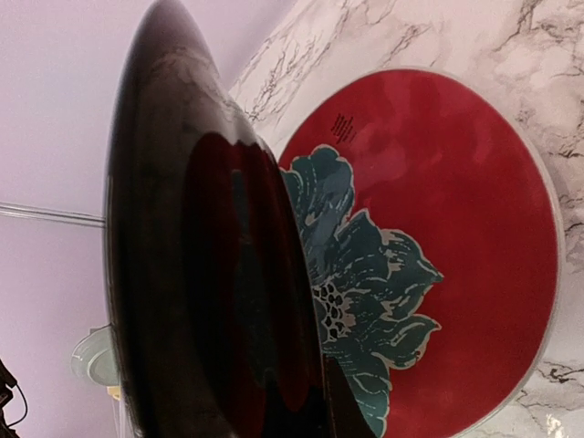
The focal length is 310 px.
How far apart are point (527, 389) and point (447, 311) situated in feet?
0.184

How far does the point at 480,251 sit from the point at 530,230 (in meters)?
0.027

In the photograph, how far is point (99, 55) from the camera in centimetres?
36.8

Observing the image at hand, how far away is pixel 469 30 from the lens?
0.138m

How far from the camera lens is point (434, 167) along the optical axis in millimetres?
141

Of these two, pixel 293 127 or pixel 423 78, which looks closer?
pixel 423 78

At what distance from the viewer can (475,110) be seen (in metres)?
0.113

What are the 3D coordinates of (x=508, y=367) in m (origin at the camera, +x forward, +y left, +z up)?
(0.090, -0.086, -0.058)

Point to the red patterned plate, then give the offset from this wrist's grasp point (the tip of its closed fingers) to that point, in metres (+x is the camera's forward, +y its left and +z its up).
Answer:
[438, 237], offset (0.046, -0.073, 0.042)

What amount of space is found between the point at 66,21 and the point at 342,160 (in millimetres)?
414

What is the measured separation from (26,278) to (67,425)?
17.68 inches

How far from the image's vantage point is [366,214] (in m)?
0.183

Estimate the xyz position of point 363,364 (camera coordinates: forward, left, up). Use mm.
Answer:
(165, -46, -85)

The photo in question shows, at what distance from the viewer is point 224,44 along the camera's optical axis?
1.302 ft

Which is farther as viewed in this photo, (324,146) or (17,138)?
(17,138)

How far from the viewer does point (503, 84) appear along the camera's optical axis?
123 mm

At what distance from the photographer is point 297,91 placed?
28.5cm

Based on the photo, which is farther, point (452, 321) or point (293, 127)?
point (293, 127)
